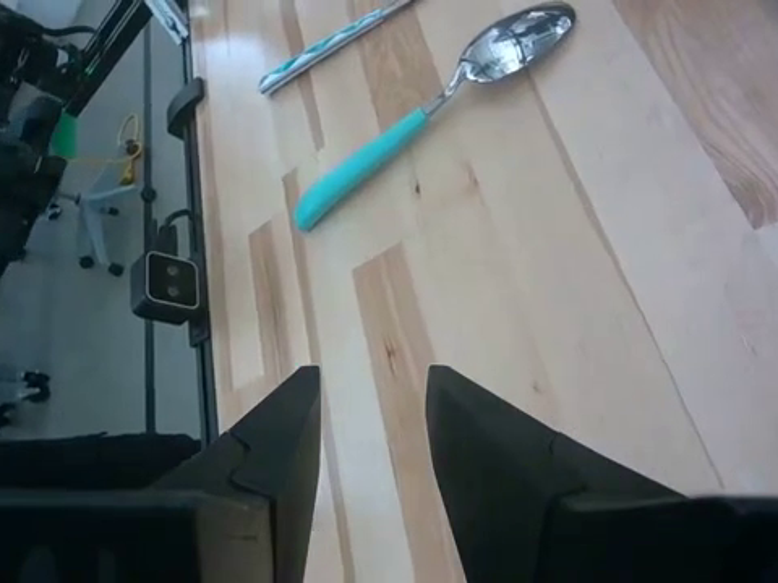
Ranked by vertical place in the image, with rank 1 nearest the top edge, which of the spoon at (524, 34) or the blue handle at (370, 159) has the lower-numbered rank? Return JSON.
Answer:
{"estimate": "the spoon"}
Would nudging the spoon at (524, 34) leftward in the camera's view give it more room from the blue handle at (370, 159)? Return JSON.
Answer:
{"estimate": "no"}
